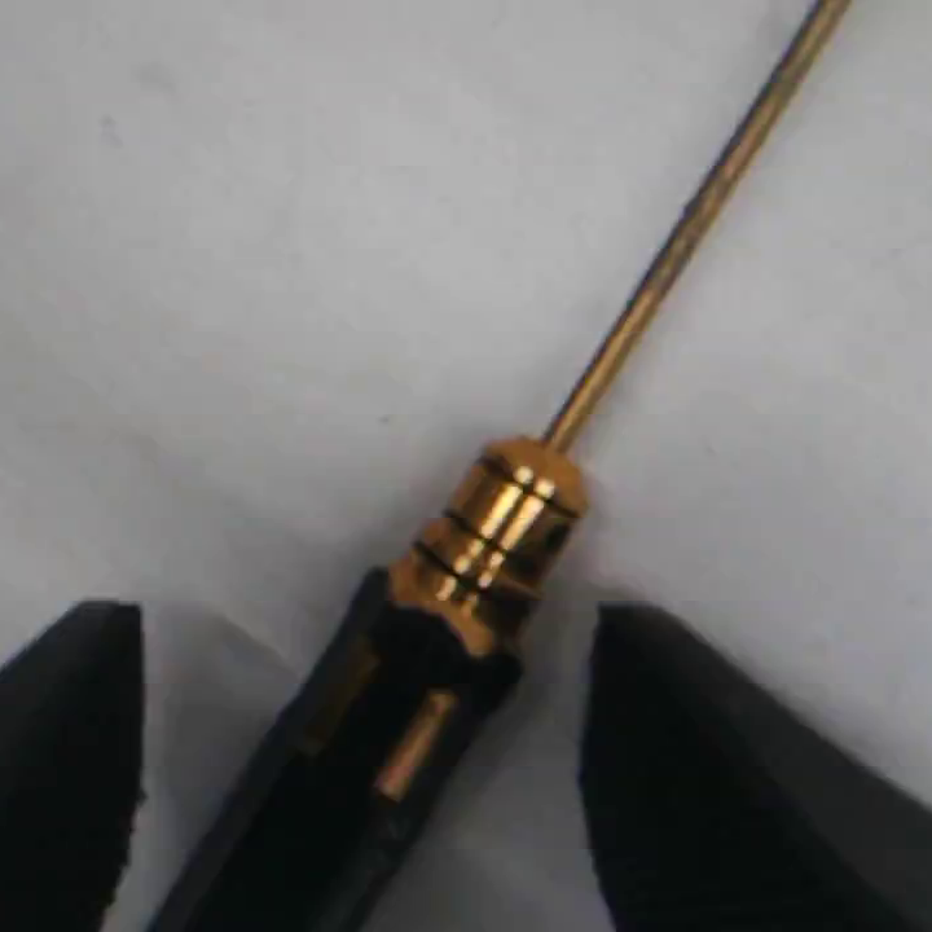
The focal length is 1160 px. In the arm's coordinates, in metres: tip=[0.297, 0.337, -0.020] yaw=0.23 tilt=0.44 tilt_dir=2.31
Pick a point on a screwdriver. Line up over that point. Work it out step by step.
Screwdriver: pixel (482, 545)
Where the gripper would land: (369, 691)
Gap right in the image ≈ 0.012 m
Gap up in the image ≈ 0.017 m
Image right, in the arm's axes = (cos(yaw), sin(yaw)) = (cos(0.23), sin(0.23)) = (0.974, 0.228)
Image up, in the arm's axes = (-sin(yaw), cos(yaw)) = (-0.228, 0.974)
Move = gap right · image right + gap up · image up = 0.012 · (0.974, 0.228) + 0.017 · (-0.228, 0.974) = (0.008, 0.019) m
Target = tip + move = (0.297, 0.337) + (0.008, 0.019) = (0.305, 0.356) m
Distance to move = √(0.008² + 0.019²) = 0.021 m
Already lined up (within 0.02 m)? 0.021 ≥ 0.02, so no
